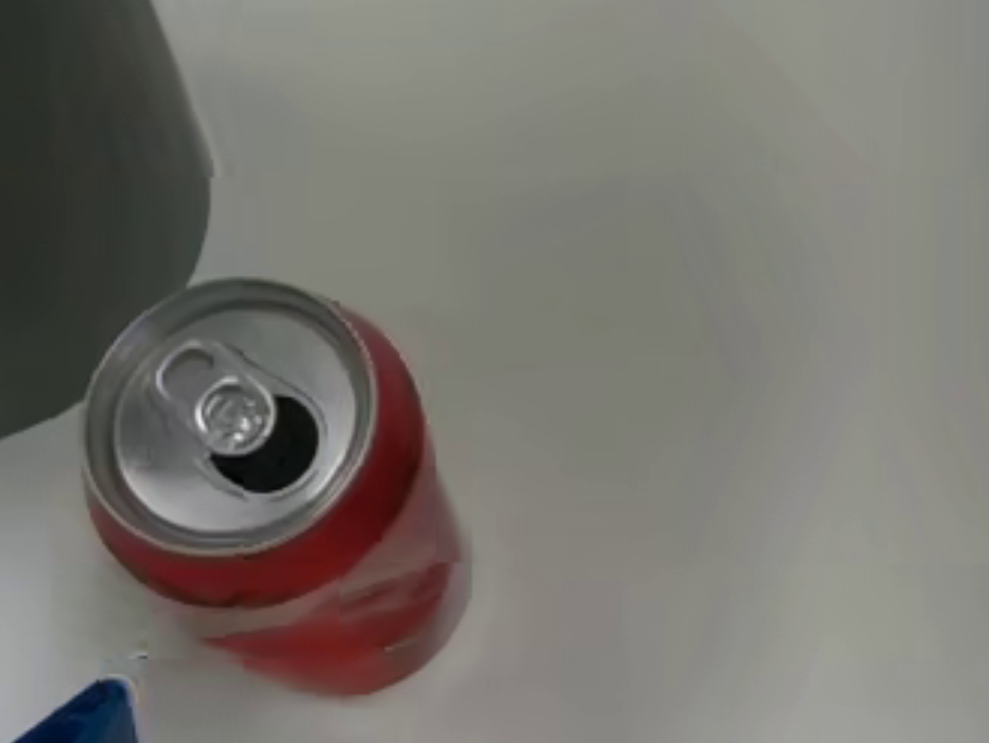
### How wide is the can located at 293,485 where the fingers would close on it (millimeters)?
61 millimeters

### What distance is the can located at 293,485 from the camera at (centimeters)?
21 centimeters

